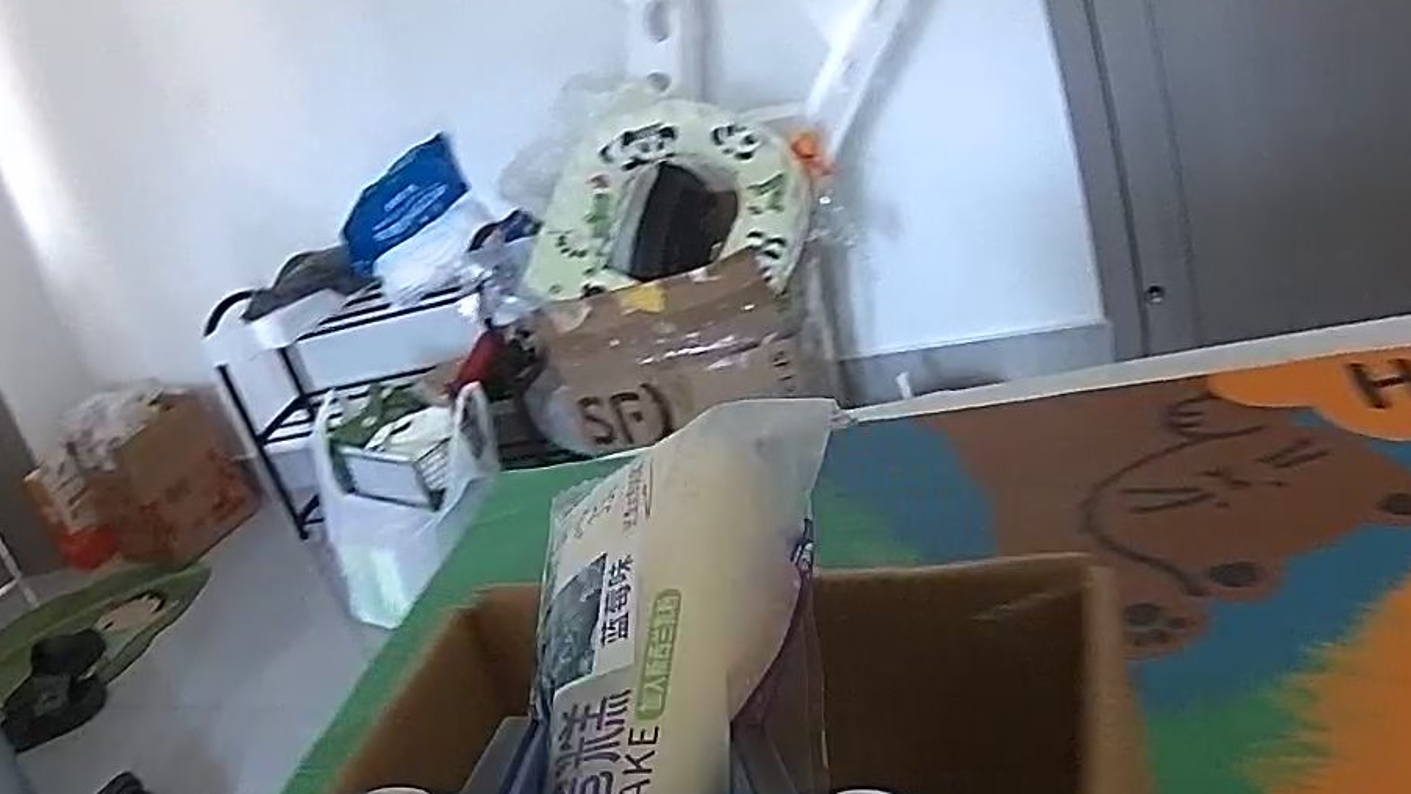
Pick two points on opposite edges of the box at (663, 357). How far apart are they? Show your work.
Actual size ≈ 42.2 cm
Opposite edges: (560, 385), (820, 317)
Size in the image = √((820 - 560)² + (385 - 317)²) = 269 px
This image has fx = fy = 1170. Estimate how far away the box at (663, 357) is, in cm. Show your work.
Depth = focal length × actual size / size in the image = 1170 × 42.2 / 269 = 183.5 cm
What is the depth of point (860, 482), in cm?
48.2
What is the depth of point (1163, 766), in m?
0.296
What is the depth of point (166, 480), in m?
2.398
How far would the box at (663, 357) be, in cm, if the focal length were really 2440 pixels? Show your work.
Depth = focal length × actual size / size in the image = 2440 × 42.2 / 269 = 382.8 cm
